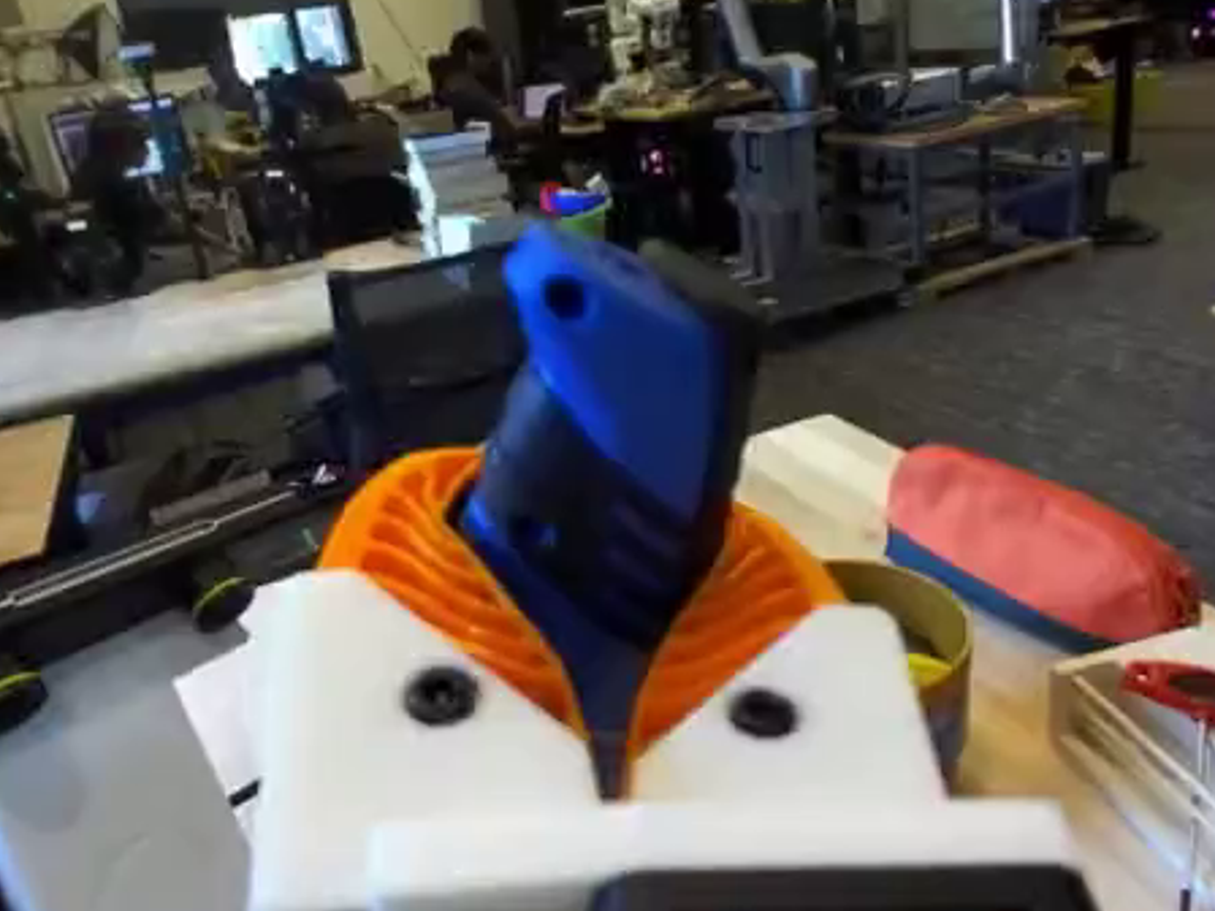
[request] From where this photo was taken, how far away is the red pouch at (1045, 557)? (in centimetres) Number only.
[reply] 65.1
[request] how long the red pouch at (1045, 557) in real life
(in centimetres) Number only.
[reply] 22.5
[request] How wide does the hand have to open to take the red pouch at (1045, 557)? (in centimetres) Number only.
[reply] 10.1
